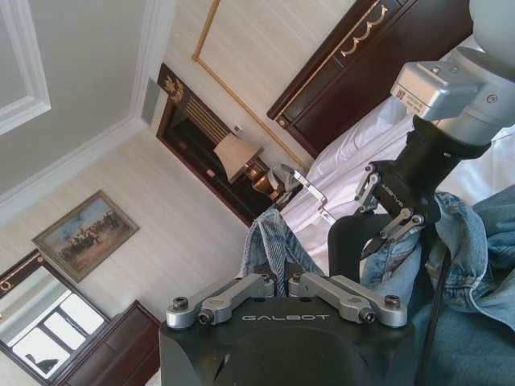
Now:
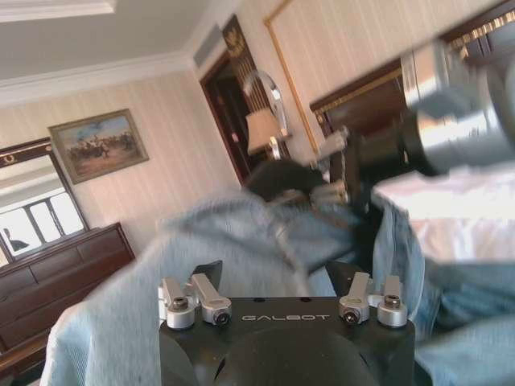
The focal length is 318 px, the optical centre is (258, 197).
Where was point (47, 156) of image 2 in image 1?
[42, 267]
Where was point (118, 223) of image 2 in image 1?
[136, 301]
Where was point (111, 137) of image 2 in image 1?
[95, 222]
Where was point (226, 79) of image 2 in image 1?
[179, 123]
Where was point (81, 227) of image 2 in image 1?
[102, 320]
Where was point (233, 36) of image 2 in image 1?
[170, 83]
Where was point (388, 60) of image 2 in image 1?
[319, 45]
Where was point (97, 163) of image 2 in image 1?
[92, 253]
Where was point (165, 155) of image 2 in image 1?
[153, 217]
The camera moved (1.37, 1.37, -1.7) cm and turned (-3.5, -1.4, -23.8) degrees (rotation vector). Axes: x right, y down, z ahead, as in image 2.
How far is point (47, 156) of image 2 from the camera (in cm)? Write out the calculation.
In image 1: (42, 267)
Lens distortion: small
With the camera's turn undone = (42, 267) rotated by (3.5, 1.4, 23.8) degrees = (48, 157)
Parallax in x = 48 - 47 = 1 px, too small to triangulate
Estimated depth ≈ 312.9 cm
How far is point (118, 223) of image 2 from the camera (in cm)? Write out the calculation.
In image 1: (136, 301)
Lens distortion: small
With the camera's turn undone = (136, 301) rotated by (3.5, 1.4, 23.8) degrees = (119, 225)
Parallax in y = 225 - 223 = 2 px, too small to triangulate
Estimated depth ≈ 299.5 cm
